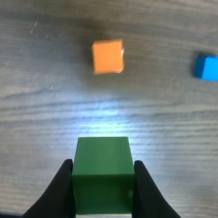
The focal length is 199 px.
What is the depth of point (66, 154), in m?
0.283
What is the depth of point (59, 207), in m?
0.069
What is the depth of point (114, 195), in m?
0.083
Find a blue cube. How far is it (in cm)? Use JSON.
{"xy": [211, 67], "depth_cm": 22.6}
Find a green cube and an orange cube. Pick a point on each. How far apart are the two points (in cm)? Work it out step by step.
Green cube: at (102, 154), depth ≈ 9.0 cm
Orange cube: at (108, 57), depth ≈ 19.8 cm
Offset in the image plane ≈ 7.4 cm
Depth offset = 19.8 - 9.0 = 10.8 cm
Total distance = sqrt(offset in the image plane^2 + depth offset^2) = sqrt(7.4^2 + 10.8^2) = 13.1 cm
